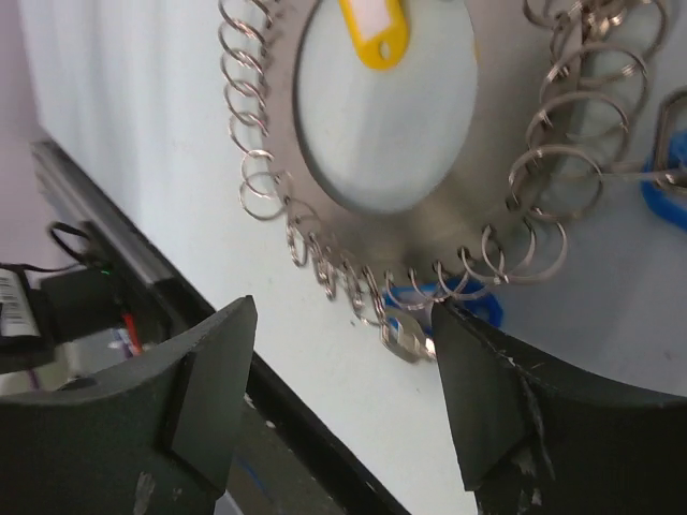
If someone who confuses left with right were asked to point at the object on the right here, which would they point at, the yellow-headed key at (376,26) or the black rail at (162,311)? The black rail
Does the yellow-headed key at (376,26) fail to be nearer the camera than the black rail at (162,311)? No
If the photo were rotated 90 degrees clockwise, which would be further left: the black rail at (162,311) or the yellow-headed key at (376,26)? The black rail
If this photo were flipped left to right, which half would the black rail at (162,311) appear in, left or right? Right
